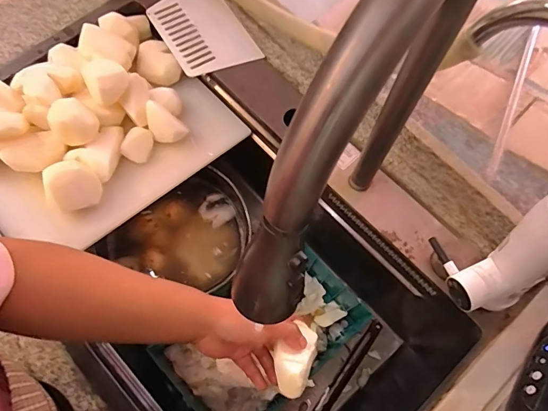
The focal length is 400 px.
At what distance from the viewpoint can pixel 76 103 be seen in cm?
55.9

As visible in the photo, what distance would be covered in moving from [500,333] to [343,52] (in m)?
0.47

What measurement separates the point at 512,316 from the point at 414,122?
0.958 feet

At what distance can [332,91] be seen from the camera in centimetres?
16.8

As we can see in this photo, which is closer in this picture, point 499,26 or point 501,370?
point 499,26

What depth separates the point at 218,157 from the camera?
2.109 ft

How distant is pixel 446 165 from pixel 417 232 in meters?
0.10

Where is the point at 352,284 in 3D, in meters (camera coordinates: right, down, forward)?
(0.156, 0.159, 0.781)

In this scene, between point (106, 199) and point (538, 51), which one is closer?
point (106, 199)

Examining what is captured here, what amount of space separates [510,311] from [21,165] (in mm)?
685

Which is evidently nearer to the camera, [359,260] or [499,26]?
[499,26]

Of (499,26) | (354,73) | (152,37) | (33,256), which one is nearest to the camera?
(354,73)

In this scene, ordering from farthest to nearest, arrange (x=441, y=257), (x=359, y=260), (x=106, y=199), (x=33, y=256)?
(x=359, y=260)
(x=106, y=199)
(x=441, y=257)
(x=33, y=256)

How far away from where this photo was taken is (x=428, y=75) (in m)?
0.34

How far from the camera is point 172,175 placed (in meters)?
0.60

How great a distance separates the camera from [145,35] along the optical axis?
0.69m

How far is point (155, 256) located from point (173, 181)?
13.8 centimetres

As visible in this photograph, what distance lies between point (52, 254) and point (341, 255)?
566mm

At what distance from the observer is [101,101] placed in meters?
0.58

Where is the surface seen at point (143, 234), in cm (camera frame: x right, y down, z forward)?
(-22.5, 5.2, 67.7)

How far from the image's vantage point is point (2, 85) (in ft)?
1.81

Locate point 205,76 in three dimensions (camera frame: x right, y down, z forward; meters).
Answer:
(-0.110, -0.204, 0.655)

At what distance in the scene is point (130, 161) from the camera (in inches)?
23.54
